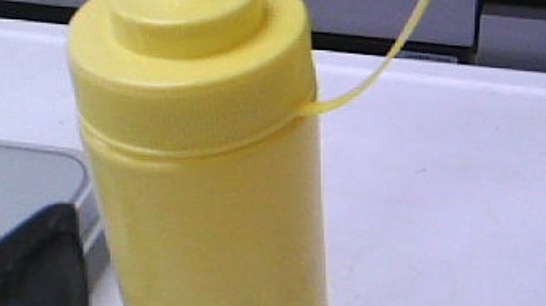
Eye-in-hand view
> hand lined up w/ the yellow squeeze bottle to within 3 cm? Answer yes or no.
no
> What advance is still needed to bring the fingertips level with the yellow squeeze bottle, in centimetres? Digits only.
7.5
